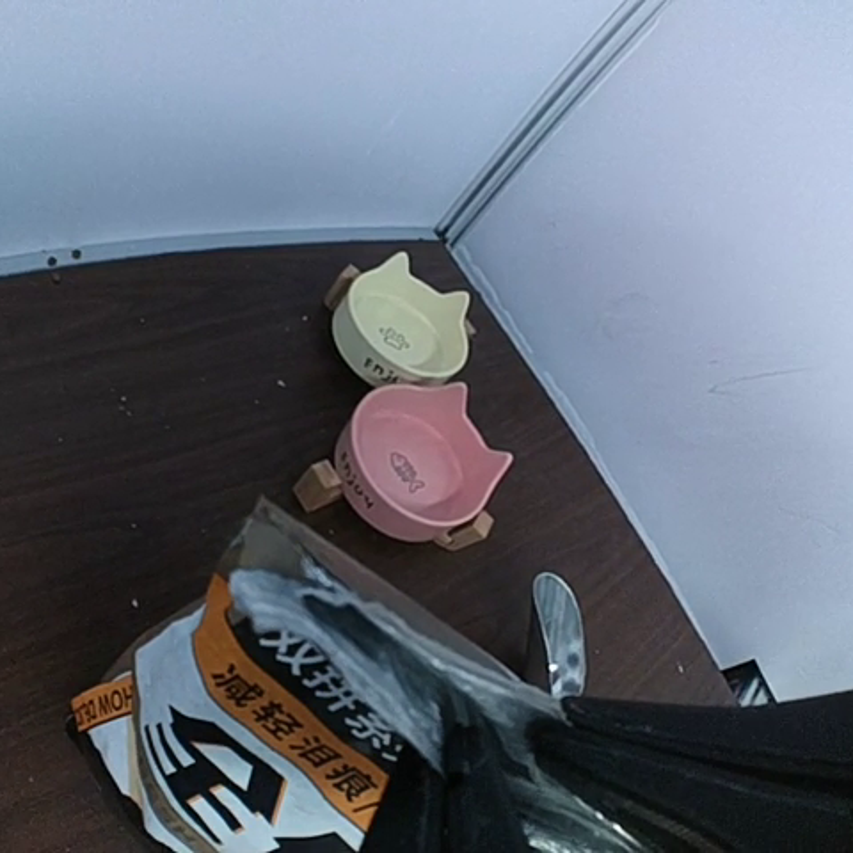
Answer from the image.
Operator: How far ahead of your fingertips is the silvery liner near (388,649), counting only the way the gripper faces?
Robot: 6 mm
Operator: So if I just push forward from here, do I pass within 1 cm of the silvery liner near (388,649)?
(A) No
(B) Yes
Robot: A
